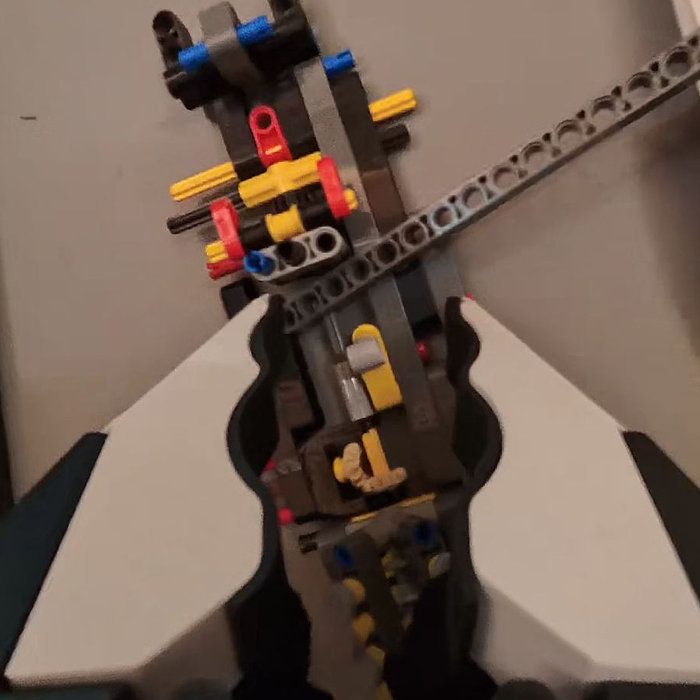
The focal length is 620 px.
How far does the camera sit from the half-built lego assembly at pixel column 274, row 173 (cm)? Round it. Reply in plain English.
Measured from the camera, the half-built lego assembly at pixel column 274, row 173 is 16 cm away.

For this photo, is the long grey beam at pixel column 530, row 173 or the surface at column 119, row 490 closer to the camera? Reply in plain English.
Between the long grey beam at pixel column 530, row 173 and the surface at column 119, row 490, the one closer to the camera is the surface at column 119, row 490.

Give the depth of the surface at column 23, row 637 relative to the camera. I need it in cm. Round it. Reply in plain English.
Looking through the camera, the surface at column 23, row 637 is about 7 cm away.

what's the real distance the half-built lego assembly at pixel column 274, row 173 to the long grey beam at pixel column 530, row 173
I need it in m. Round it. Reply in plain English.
The Euclidean distance from the half-built lego assembly at pixel column 274, row 173 to the long grey beam at pixel column 530, row 173 measures 0.06 m.

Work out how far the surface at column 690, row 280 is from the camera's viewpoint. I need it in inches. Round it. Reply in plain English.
The surface at column 690, row 280 lies at roughly 6 in from the camera.

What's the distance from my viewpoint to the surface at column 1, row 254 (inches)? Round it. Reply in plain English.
The surface at column 1, row 254 has a depth from the camera of 8 in.

